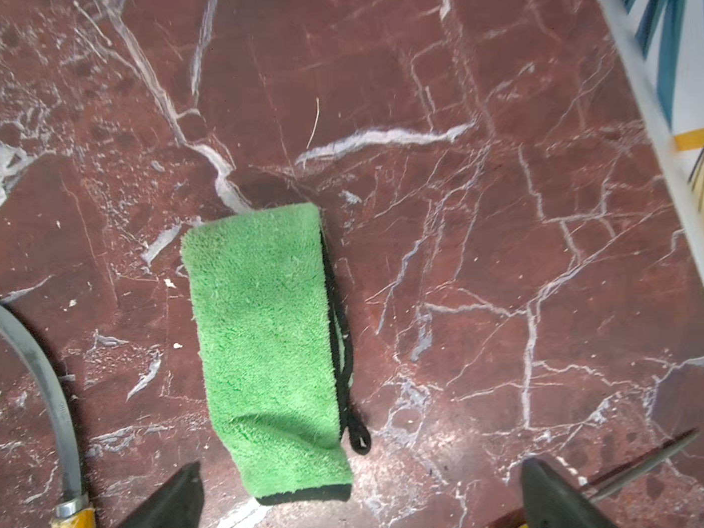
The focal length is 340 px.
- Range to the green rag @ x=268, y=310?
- 19.1 cm.
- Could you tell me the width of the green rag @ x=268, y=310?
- 8.8 cm.
